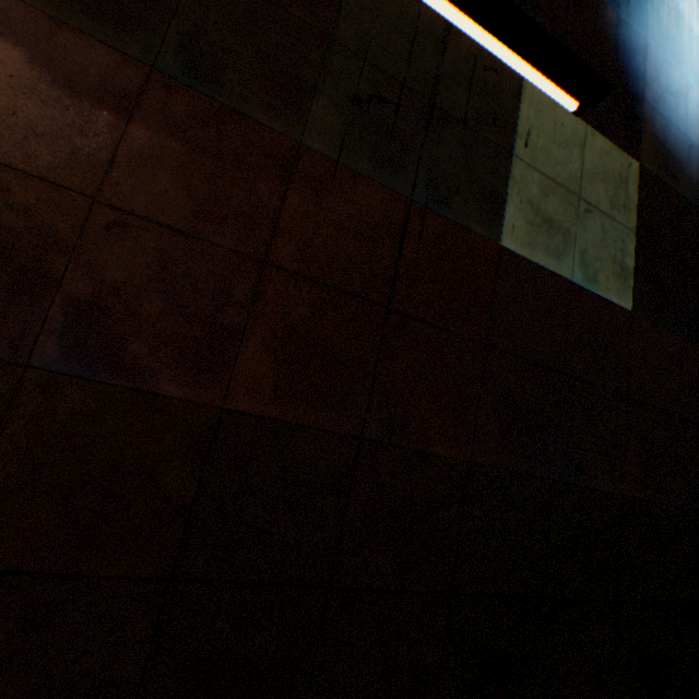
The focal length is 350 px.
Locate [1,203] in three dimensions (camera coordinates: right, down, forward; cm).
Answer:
(-282, -118, 284)

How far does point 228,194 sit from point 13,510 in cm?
323

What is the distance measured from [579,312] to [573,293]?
319 millimetres

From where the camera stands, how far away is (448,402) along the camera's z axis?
4.32 meters

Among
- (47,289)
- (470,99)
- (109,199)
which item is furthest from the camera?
(470,99)

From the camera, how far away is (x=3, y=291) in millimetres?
2781

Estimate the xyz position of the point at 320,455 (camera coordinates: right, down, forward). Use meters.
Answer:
(-0.30, 1.10, 3.62)

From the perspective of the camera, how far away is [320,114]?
13.4ft

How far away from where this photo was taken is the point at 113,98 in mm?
3244

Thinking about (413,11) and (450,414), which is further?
(413,11)

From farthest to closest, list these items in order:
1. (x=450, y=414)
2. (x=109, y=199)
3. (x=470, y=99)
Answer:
(x=470, y=99), (x=450, y=414), (x=109, y=199)

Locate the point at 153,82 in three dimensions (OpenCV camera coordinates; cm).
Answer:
(-191, -260, 340)

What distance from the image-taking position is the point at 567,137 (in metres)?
5.86

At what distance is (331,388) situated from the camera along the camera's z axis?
12.3 ft

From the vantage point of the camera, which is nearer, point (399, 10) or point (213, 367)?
point (213, 367)

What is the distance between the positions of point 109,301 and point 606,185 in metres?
7.71

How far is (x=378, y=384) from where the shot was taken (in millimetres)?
3975

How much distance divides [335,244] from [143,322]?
2.11 metres

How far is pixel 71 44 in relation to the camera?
3.16 m

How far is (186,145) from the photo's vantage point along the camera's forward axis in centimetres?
345

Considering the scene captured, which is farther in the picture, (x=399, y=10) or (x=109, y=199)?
(x=399, y=10)

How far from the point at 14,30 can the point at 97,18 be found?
68 cm

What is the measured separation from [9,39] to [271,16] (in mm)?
2518
